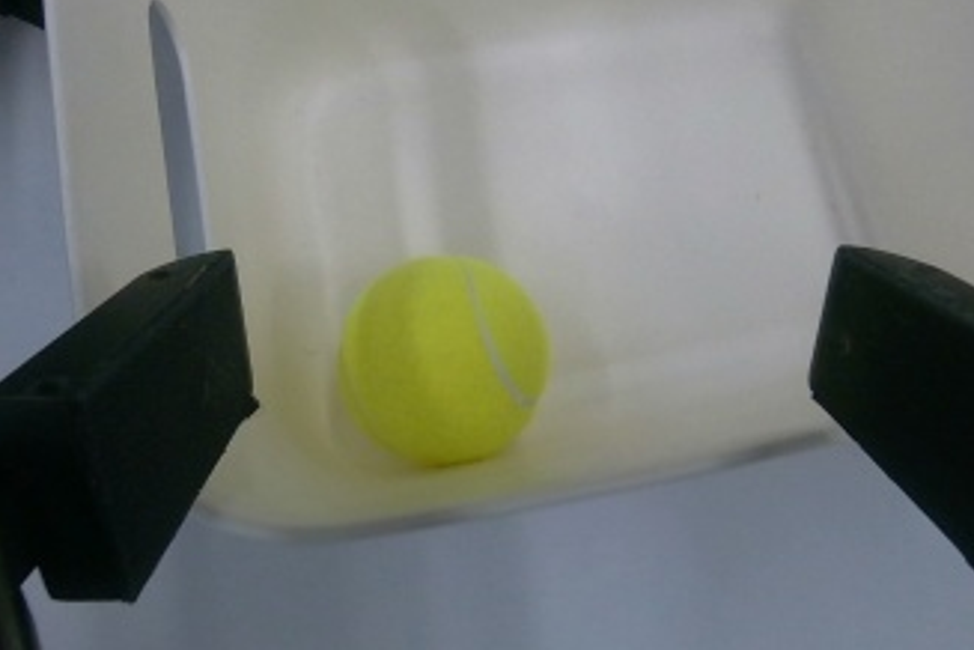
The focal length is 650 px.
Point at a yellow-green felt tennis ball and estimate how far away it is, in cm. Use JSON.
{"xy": [448, 362], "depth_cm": 21.5}
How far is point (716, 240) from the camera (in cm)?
25.9
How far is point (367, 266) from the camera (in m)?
0.253
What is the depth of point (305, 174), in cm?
25.6
